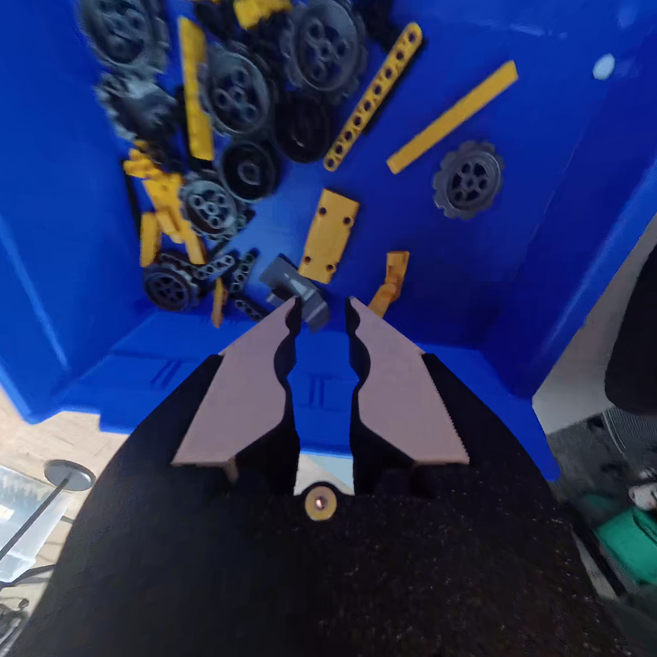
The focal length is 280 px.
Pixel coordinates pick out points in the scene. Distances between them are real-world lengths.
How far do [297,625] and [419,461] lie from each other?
37 millimetres

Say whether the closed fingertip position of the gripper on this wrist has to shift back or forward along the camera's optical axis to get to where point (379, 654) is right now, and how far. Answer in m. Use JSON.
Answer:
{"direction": "back", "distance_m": 0.116}

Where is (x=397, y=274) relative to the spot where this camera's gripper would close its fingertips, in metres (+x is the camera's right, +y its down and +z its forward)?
(0.048, -0.023, 0.038)

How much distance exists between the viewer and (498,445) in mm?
67

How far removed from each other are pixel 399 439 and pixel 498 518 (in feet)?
0.076

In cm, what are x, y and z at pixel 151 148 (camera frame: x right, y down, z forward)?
(-9.6, -9.7, 14.9)

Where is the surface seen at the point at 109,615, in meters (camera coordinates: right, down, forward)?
(-0.031, 0.041, 0.039)

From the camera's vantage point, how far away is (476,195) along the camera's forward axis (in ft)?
0.533

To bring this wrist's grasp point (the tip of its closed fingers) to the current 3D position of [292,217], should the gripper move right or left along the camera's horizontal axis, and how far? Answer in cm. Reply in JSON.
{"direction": "left", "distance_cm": 2.3}

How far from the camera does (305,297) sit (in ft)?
0.658

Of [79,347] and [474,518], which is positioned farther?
[79,347]

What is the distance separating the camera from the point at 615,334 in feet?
0.721

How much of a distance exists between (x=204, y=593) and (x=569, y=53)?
0.242m

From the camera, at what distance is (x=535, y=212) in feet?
0.570

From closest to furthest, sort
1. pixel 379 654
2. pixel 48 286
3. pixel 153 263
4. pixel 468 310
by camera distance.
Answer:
1. pixel 379 654
2. pixel 48 286
3. pixel 153 263
4. pixel 468 310

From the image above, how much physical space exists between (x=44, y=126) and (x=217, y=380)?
14.6 cm

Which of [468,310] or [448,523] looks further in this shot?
[468,310]

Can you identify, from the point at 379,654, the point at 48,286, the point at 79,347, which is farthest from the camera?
the point at 79,347

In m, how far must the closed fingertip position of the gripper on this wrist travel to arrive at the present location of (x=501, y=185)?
0.127

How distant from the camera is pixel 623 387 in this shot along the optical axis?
23.4 cm

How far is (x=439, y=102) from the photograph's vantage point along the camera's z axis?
0.483 feet

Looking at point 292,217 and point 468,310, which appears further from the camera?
point 468,310

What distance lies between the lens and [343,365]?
193mm

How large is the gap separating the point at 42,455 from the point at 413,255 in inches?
82.73

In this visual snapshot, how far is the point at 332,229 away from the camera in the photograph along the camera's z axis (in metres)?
0.175

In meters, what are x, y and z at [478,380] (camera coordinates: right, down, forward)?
(0.109, 0.038, 0.200)

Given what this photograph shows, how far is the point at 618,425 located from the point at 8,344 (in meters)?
0.581
